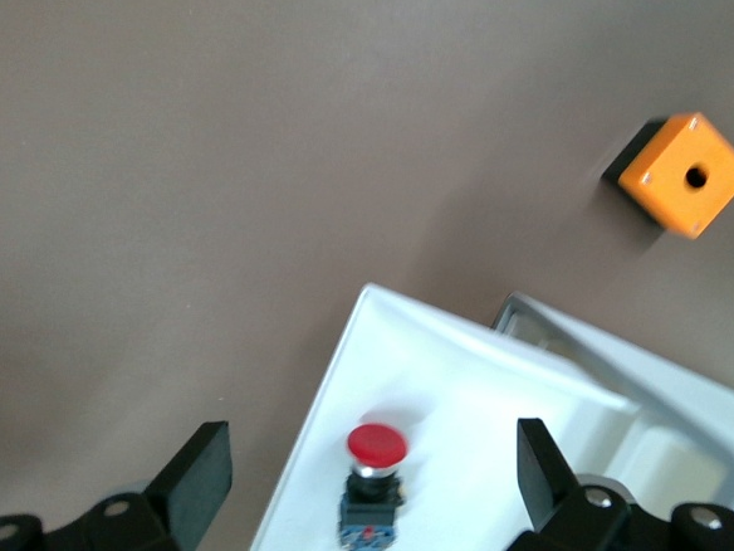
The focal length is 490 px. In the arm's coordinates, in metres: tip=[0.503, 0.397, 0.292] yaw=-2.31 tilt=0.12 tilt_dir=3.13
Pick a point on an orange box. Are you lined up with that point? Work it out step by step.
Orange box: at (684, 175)
Where the gripper would land: (366, 303)
Offset right in the picture ≈ 0.266 m
Offset up in the picture ≈ 0.068 m
Picture right, in the arm's axes = (cos(yaw), sin(yaw)) = (cos(-2.31), sin(-2.31)) = (-0.674, -0.739)
Picture up, in the arm's axes = (-sin(yaw), cos(yaw)) = (0.739, -0.674)
Move = offset right × picture right + offset up × picture up = 0.266 × (-0.674, -0.739) + 0.068 × (0.739, -0.674) = (-0.129, -0.242) m
Target = tip + move = (0.503, 0.397) + (-0.129, -0.242) = (0.374, 0.155) m
Length of the move = √((-0.129)² + (-0.242)²) = 0.274 m
Lined up (within 0.02 m)? 0.274 ≥ 0.02, so no
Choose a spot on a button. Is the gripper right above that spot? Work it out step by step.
Button: at (376, 447)
Where the gripper would land: (366, 303)
Offset right in the picture ≈ 0.003 m
Offset up in the picture ≈ -0.087 m
Picture right, in the arm's axes = (cos(yaw), sin(yaw)) = (cos(-2.31), sin(-2.31)) = (-0.674, -0.739)
Picture up, in the arm's axes = (-sin(yaw), cos(yaw)) = (0.739, -0.674)
Move = offset right × picture right + offset up × picture up = 0.003 × (-0.674, -0.739) + (-0.087) × (0.739, -0.674) = (-0.066, 0.056) m
Target = tip + move = (0.503, 0.397) + (-0.066, 0.056) = (0.437, 0.453) m
Length of the move = √((-0.066)² + 0.056²) = 0.087 m
Lined up (within 0.02 m)? 0.087 ≥ 0.02, so no
